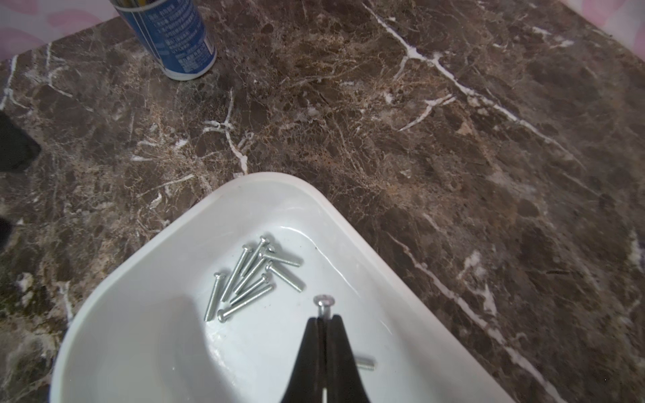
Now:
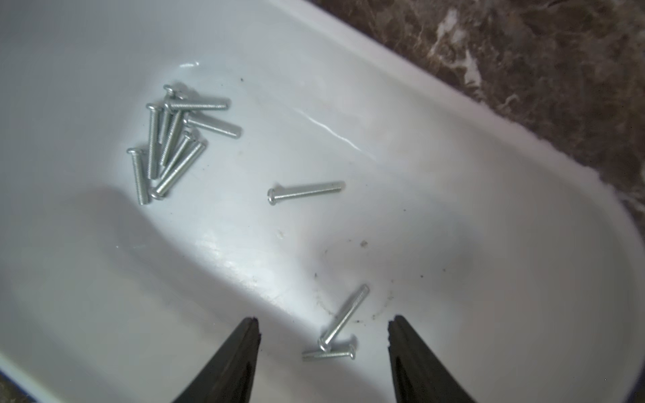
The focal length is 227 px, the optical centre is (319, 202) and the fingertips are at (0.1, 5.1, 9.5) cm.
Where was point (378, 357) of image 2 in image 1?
out of view
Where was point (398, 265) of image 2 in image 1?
out of view
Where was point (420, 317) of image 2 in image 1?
out of view
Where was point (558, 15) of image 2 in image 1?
[554, 282]
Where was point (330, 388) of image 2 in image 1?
out of view
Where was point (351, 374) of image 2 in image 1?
out of view
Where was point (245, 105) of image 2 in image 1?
[313, 267]
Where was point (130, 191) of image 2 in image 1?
[201, 306]
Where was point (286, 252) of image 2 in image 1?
out of view
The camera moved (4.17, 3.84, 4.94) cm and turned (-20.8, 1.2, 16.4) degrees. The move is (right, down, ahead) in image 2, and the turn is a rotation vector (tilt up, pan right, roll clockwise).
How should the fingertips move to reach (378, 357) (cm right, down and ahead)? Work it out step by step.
Same point in image 1: out of view, so can't triangulate
Estimated depth ≈ 13.6 cm
Right of the camera ≈ 3.5 cm
Down from the camera ≈ 8.7 cm
From the fingertips = (right, down, depth) - fingertips = (3.5, 8.7, 13.6) - (0.1, 5.1, 9.5) = (3.4, 3.6, 4.1) cm
Between the fingers? no
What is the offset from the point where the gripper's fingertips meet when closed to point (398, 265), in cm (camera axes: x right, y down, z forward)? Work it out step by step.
Same point in image 1: out of view, so can't triangulate
Estimated depth ≈ 13.4 cm
Right of the camera ≈ 4.7 cm
Down from the camera ≈ 3.5 cm
From the fingertips = (right, down, depth) - fingertips = (4.7, 3.5, 13.4) - (0.1, 5.1, 9.5) = (4.6, -1.6, 3.9) cm
Between the fingers? no
